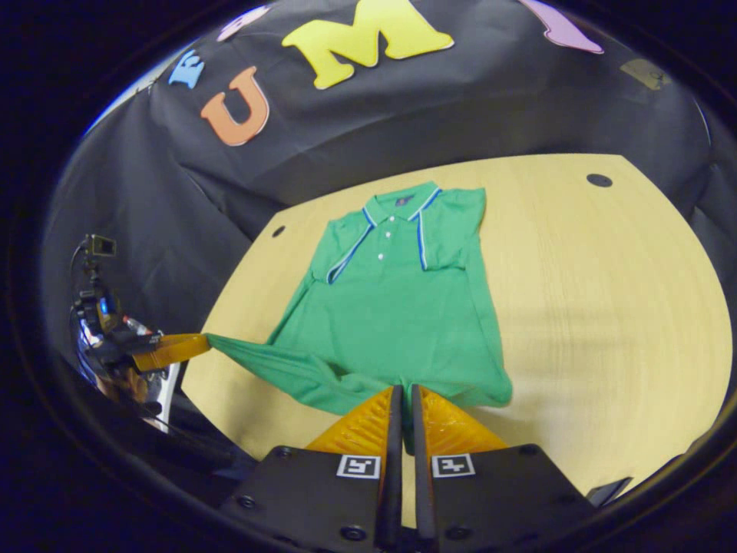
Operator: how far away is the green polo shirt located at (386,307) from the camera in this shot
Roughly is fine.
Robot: 13 in.
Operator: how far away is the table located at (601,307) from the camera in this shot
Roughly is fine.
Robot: 7 in.
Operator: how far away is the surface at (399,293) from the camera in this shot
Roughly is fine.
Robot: 14 in.
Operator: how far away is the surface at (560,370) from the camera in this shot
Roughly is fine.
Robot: 7 in.
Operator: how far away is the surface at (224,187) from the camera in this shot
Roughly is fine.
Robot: 30 in.
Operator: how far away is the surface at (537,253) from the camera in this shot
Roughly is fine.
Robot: 11 in.
